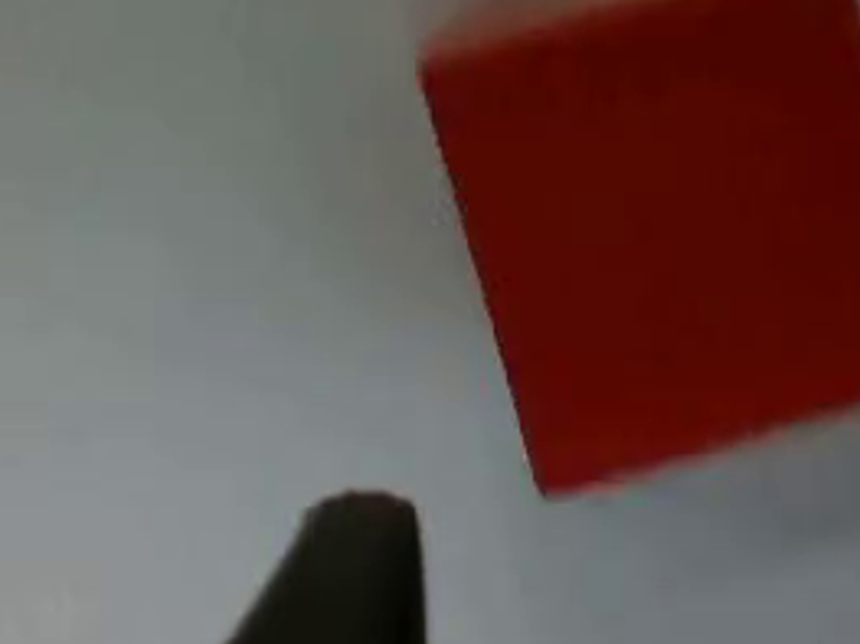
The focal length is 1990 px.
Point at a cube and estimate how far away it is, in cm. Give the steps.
Location: (685, 220)
Edges: (629, 2), (753, 436)
Size in the image = sqrt((753 - 629)**2 + (436 - 2)**2) = 451 px
True size ~ 4.7 cm
Depth = focal length * true size / size in the image = 1990 * 4.7 / 451 = 20.7 cm
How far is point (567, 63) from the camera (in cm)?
20.2
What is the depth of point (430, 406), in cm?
25.6
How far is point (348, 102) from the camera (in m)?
0.26
